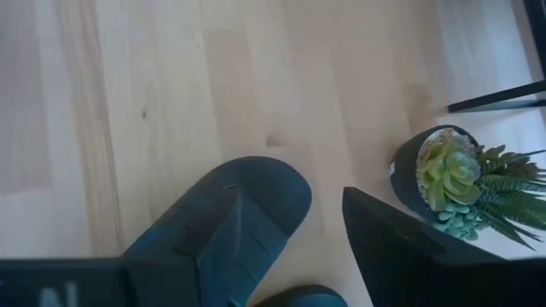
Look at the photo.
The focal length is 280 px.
Compare the depth of the spot at (339,34) and the spot at (147,95). Which is farther?
Answer: spot at (339,34)
Could you estimate how far the spot at (345,29) is from the camera (centimetres)? Just the number.
Answer: 33.7
The spot at (26,275) or the spot at (487,239): which one is nearer the camera?
Answer: spot at (26,275)
what depth is the spot at (374,129) at
I need it in centimetres. Just the number.
Answer: 32.8
Depth estimate for the spot at (271,63), please. I need it in centimetres. Just the number.
Answer: 30.2
Compute the norm of the vector from the spot at (271,63) to the spot at (26,275). I need it in centimetres. Just the number.
Answer: 29.3
Estimate how far the spot at (345,29) lies from the spot at (339,34) in the physical scene. I need it in centimetres. Just the number.
Answer: 1.1
